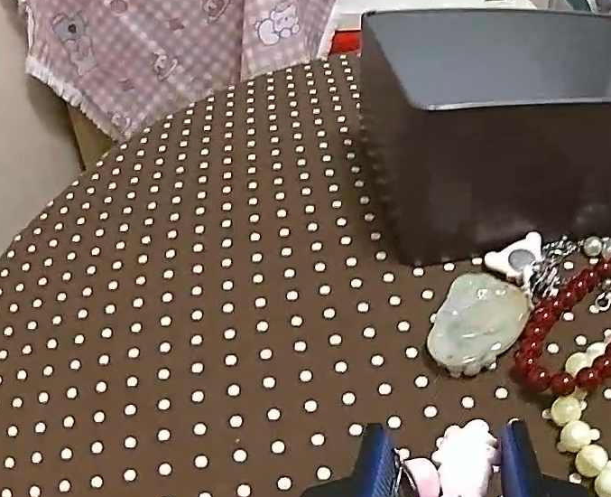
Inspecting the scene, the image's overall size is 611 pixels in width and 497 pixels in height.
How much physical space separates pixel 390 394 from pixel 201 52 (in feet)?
2.86

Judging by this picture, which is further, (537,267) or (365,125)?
(365,125)

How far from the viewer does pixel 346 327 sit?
0.613 feet

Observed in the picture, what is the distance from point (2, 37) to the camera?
805 mm

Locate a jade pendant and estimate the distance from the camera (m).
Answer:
(476, 322), 0.176 m

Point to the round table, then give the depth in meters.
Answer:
(173, 376), 0.178 meters

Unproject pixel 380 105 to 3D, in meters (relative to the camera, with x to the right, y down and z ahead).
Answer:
(0.027, -0.054, 0.205)

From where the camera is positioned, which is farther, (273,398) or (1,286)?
(1,286)

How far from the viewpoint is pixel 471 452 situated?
117 mm

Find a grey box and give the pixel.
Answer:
[539,141]

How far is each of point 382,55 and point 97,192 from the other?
0.495 feet

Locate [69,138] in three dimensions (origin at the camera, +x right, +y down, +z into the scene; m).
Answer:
(-0.507, -0.232, 1.089)

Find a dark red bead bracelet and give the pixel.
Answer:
(588,322)

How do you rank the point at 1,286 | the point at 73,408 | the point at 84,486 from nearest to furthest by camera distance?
1. the point at 84,486
2. the point at 73,408
3. the point at 1,286

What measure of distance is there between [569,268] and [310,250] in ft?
0.33

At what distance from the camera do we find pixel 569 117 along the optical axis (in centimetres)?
16.7

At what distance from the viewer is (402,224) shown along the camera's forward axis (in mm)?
199

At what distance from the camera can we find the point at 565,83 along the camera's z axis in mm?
257

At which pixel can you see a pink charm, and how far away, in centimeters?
[467, 475], 11.3 centimeters

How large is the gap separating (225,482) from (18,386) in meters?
0.09

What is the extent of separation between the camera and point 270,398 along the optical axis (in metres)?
0.17

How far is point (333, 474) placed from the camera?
14.7cm
